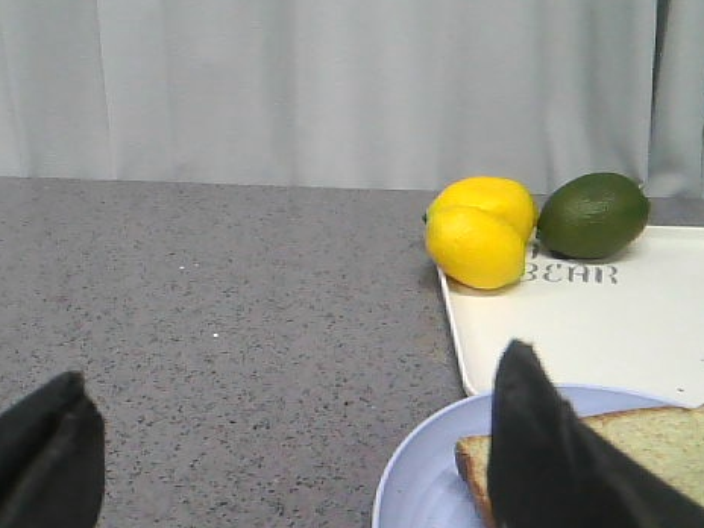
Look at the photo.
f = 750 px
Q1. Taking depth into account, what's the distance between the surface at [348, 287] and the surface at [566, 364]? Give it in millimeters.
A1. 164 millimeters.

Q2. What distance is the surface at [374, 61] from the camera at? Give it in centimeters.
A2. 67.7 centimeters.

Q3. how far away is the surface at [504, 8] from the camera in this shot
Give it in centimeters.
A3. 65.8 centimeters.

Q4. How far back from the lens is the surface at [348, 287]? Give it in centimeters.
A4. 55.6 centimeters.

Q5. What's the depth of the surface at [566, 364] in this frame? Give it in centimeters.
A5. 48.1 centimeters.

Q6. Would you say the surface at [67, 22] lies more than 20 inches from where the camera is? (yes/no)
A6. Yes.

